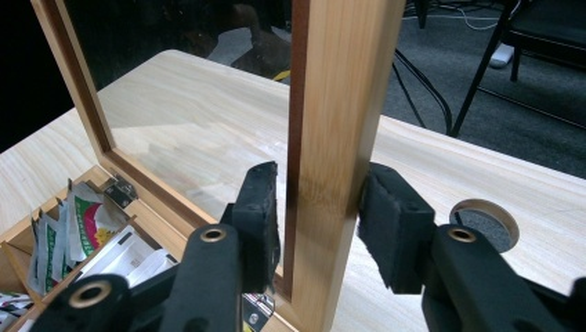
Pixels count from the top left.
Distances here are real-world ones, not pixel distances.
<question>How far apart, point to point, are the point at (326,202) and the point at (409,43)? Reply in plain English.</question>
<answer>Between the point at (326,202) and the point at (409,43), the distance is 172.0 cm.</answer>
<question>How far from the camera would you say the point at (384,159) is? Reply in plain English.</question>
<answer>The photo places the point at (384,159) at a depth of 30.5 cm.</answer>
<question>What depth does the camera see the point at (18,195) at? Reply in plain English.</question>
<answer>As far as I can tell, the point at (18,195) is 35.5 cm from the camera.</answer>
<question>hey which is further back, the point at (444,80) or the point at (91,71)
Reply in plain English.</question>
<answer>Comparing how far the point at (444,80) and the point at (91,71) are from the camera, the farther is the point at (444,80).</answer>
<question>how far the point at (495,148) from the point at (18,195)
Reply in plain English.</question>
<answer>Between the point at (495,148) and the point at (18,195), the distance is 126.8 cm.</answer>
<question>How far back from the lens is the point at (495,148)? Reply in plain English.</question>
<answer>In this image, the depth of the point at (495,148) is roughly 106.1 cm.</answer>
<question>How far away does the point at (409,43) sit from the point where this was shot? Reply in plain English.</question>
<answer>The point at (409,43) lies at roughly 156.1 cm from the camera.</answer>
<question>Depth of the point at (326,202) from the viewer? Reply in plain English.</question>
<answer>Relative to the camera, the point at (326,202) sits at a depth of 8.7 cm.</answer>
